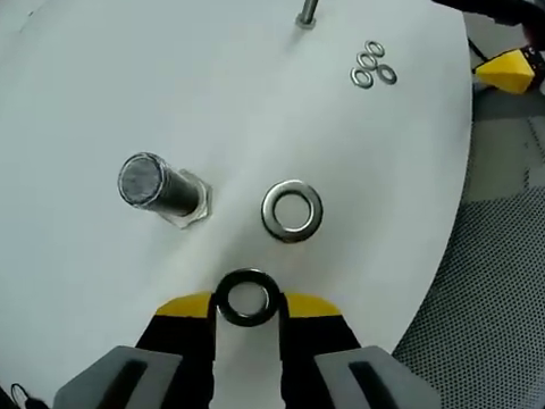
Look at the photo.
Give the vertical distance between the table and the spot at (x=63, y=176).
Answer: Roughly 0.0 cm
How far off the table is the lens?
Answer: Roughly 13.9 cm
